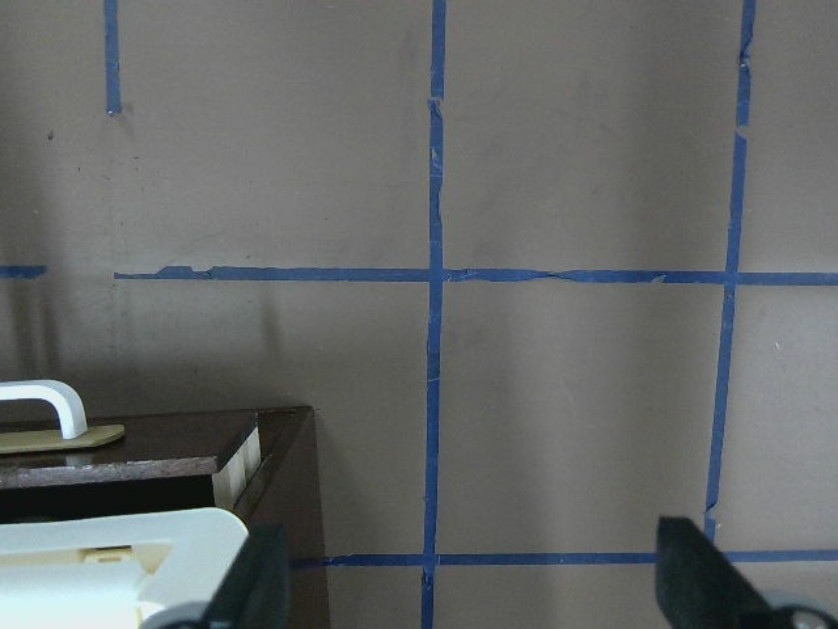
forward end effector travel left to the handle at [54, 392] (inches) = 7.9
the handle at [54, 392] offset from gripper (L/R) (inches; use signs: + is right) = -9.1
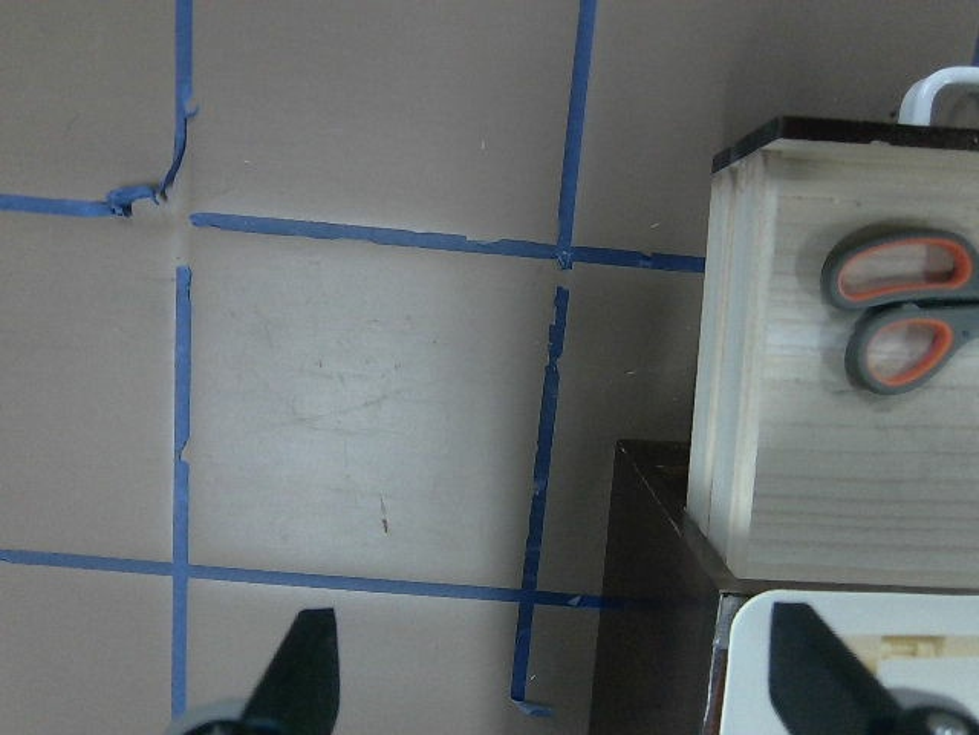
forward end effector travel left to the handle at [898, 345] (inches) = 7.5
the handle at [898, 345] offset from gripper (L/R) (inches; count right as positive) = 7.3
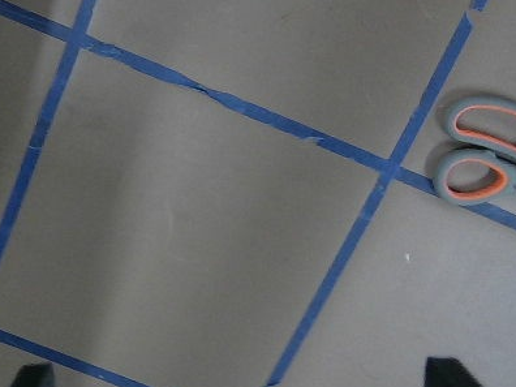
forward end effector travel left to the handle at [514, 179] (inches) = 10.4
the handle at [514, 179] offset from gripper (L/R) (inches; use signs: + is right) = 8.4
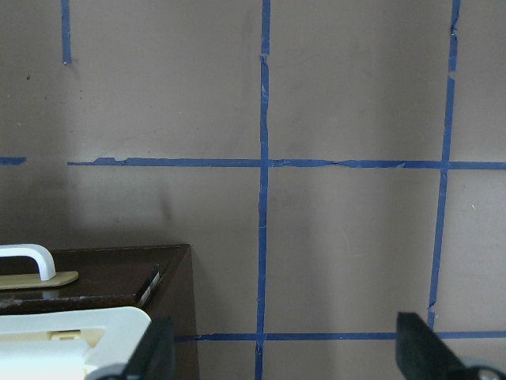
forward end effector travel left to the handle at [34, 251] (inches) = 7.7
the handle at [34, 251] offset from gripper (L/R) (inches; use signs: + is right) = -9.0
